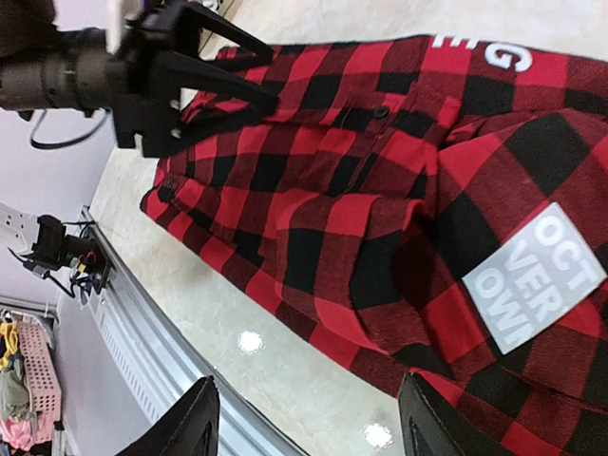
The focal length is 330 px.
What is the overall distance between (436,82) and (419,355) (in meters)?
0.190

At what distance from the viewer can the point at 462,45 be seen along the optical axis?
0.676 ft

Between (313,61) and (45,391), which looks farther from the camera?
(45,391)

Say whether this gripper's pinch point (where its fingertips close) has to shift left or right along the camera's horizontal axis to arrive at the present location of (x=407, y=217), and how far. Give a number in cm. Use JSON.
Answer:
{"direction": "right", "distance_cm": 4.7}

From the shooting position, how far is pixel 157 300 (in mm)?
372

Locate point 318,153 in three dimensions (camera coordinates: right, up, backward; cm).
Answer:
(1.1, 5.9, -25.6)

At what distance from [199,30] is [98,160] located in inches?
24.68

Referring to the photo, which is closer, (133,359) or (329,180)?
(329,180)

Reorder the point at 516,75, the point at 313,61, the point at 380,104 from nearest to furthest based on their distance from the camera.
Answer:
the point at 516,75, the point at 380,104, the point at 313,61

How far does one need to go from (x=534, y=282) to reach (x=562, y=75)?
0.147 meters

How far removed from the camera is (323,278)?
0.176m

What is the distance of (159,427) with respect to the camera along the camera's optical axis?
0.202 feet

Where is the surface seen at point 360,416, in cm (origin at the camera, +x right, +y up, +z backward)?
(3.9, -13.3, -19.9)

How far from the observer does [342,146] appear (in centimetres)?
23.7

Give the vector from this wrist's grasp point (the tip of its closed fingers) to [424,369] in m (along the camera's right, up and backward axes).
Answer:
(0.067, -0.029, -0.072)

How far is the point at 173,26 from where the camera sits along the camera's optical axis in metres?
0.158

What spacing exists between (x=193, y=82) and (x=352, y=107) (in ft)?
0.470

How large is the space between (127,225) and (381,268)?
46.4 cm

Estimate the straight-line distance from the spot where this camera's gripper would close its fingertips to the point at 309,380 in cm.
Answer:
15.1

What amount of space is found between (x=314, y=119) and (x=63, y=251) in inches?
19.61

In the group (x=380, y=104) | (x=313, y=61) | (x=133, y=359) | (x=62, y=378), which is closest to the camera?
(x=380, y=104)

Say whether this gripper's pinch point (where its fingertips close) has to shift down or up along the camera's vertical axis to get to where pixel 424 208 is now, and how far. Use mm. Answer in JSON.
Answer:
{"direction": "up", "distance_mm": 63}

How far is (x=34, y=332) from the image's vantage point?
0.634 meters

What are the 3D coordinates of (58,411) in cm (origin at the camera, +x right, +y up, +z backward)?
(-59.1, -44.3, -52.8)

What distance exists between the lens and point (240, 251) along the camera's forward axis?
0.296 meters

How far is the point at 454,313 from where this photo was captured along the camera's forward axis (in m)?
0.170

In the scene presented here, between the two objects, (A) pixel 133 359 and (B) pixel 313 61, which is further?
(A) pixel 133 359
